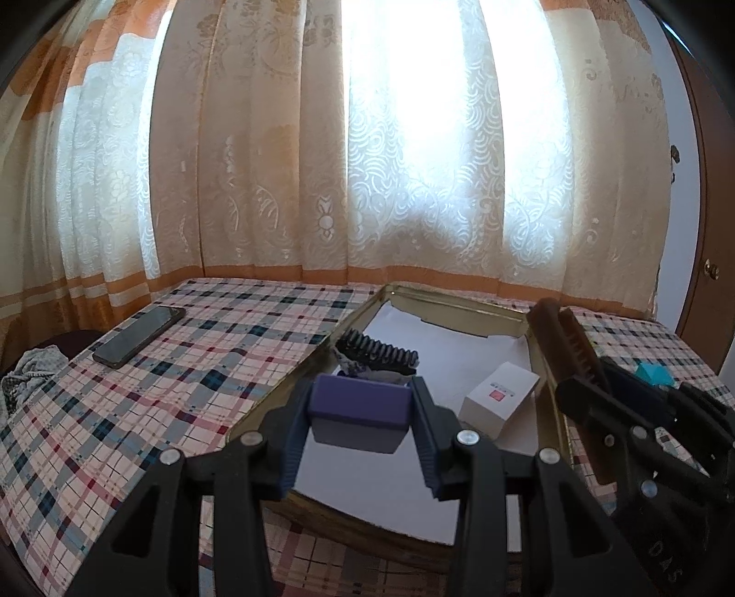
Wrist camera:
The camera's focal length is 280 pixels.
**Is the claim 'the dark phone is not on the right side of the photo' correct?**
yes

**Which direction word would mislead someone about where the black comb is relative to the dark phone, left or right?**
left

